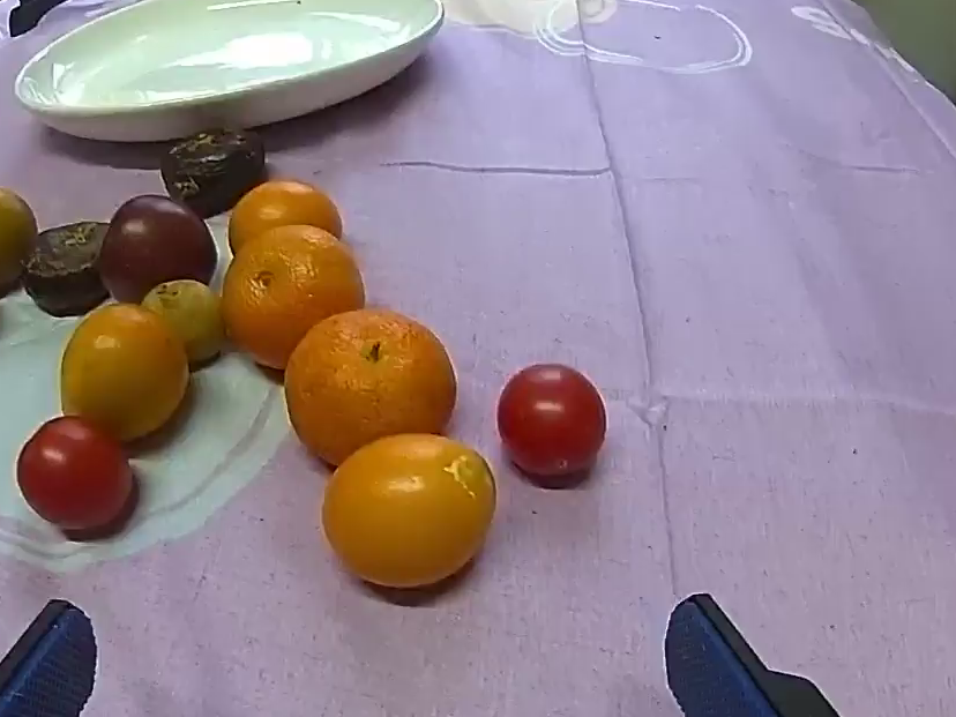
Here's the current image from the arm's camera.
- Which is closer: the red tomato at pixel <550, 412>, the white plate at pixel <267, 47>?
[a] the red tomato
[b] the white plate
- [a]
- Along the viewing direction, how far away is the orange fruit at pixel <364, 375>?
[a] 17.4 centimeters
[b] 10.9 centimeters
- [a]
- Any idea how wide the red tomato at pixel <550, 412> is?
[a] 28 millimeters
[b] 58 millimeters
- [a]
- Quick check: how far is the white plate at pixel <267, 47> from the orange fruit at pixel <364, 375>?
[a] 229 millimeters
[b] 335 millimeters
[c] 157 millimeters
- [b]
